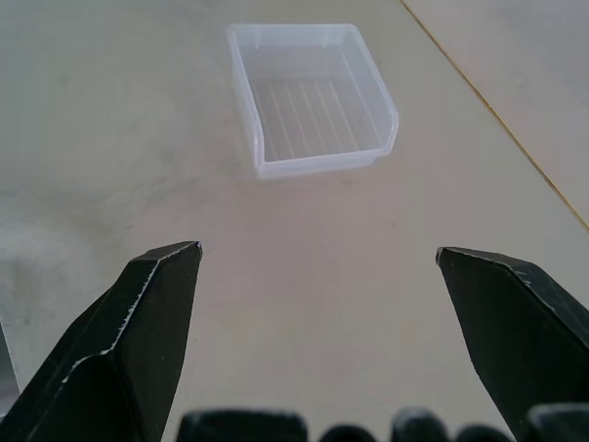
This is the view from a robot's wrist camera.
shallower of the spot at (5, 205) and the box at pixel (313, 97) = the spot at (5, 205)
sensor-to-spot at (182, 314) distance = 9 centimeters
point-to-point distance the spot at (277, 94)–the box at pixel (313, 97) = 3 centimeters
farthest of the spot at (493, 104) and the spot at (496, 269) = the spot at (493, 104)
